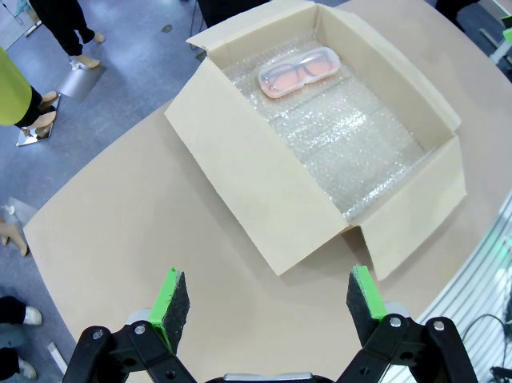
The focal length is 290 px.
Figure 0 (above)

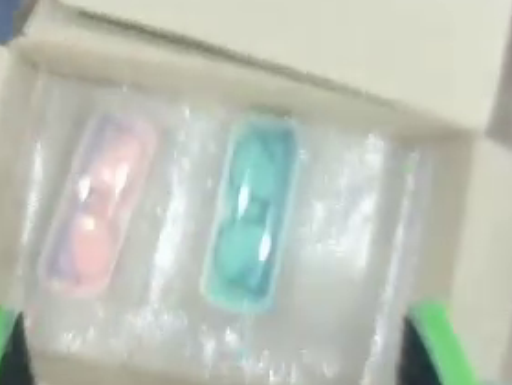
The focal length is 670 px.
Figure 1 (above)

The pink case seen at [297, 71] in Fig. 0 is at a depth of 503 mm.
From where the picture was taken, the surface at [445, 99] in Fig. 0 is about 523 mm away.
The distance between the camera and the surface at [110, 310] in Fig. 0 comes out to 421 mm.
